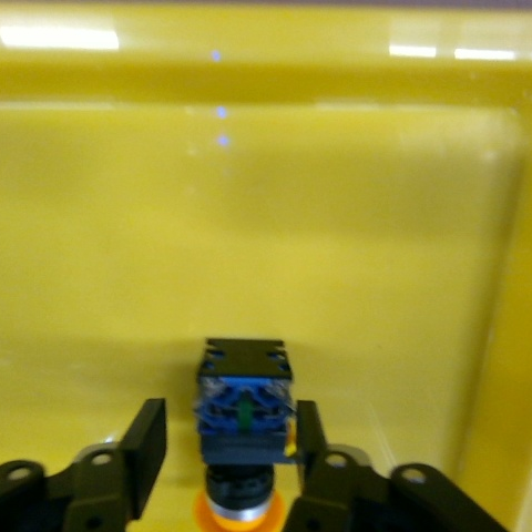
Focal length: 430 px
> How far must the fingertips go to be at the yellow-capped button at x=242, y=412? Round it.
Approximately 0.01 m.
